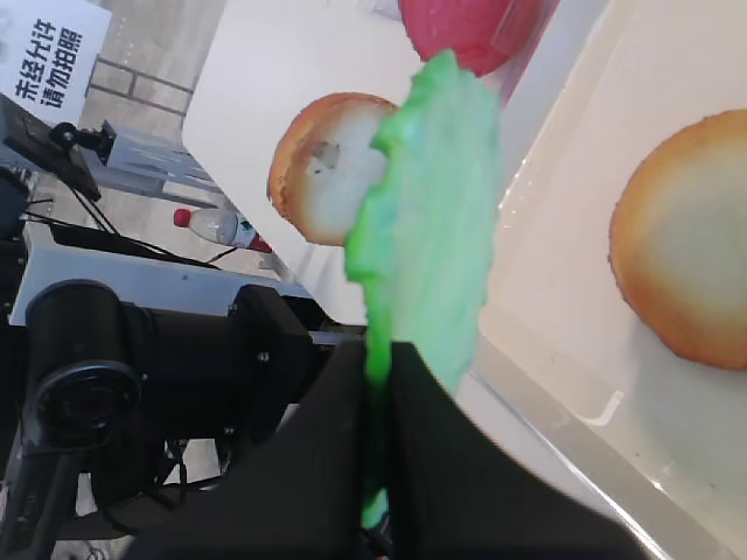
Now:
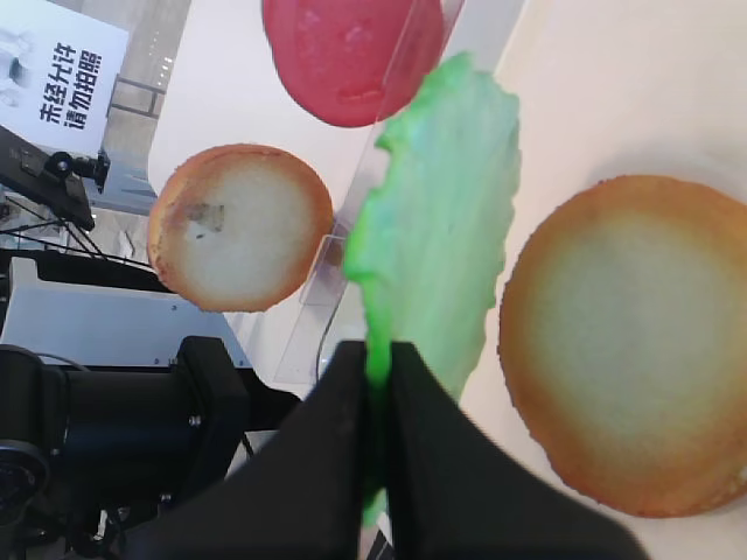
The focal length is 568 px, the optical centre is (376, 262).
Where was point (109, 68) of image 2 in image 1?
[89, 47]
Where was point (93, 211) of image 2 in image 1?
[96, 183]
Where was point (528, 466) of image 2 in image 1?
[627, 354]
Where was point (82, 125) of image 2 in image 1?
[59, 104]
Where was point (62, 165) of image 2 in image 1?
[67, 135]
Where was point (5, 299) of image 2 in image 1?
[22, 259]
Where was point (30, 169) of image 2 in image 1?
[36, 137]
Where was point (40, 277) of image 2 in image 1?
[55, 240]
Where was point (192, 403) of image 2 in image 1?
[257, 341]
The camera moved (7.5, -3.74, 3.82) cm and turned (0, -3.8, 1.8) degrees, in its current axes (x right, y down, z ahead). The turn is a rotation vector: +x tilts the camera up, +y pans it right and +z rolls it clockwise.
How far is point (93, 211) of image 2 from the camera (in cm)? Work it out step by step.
In image 1: (96, 183)
Lens distortion: small
Corrected for the turn = (96, 183) rotated by (0, 3.8, -1.8) degrees = (139, 193)
Parallax in x = 139 - 93 = 46 px
Pixels from centre = 139 - 376 = -237 px
Depth = (focal length · move right - pixels from centre · move ahead) / parallax = (568 · 7.5 - (-237) · 3.82) / 46 = (4260 - (-905.34)) / 46 = 5165.34 / 46 = 112.3 cm
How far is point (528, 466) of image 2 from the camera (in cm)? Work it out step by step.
In image 1: (627, 354)
Lens distortion: small
Corrected for the turn = (627, 354) rotated by (0, 3.8, -1.8) degrees = (676, 348)
Parallax in x = 676 - 528 = 148 px
Pixels from centre = 676 - 376 = 300 px
Depth = (focal length · move right - pixels from centre · move ahead) / parallax = (568 · 7.5 - 300 · 3.82) / 148 = (4260 - 1146) / 148 = 3114 / 148 = 21.0 cm
